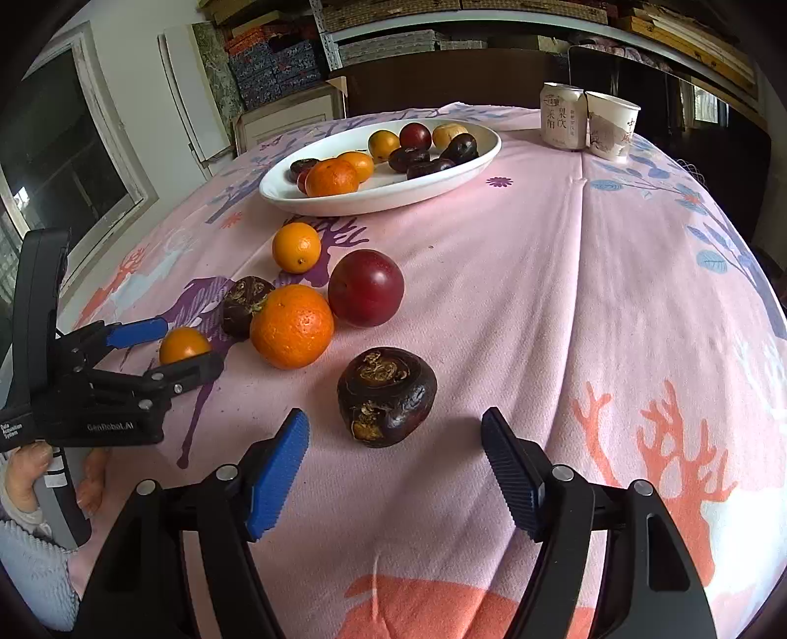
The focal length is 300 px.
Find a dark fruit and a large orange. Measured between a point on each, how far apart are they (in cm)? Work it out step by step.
Dark fruit: pixel (386, 391), depth ≈ 11.8 cm
Large orange: pixel (290, 331), depth ≈ 13.6 cm
Gap in the image plane ≈ 5.1 cm
Depth gap = 13.6 − 11.8 = 1.8 cm
Total distance = √(gap in the image plane² + depth gap²) = √(5.1² + 1.8²) = 5.4 cm
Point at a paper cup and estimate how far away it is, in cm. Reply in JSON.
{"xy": [613, 145], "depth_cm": 24.0}
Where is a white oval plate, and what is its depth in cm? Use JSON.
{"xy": [386, 189], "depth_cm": 19.3}
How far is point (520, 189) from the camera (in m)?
0.232
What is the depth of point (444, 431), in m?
0.122
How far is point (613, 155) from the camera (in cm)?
25.0
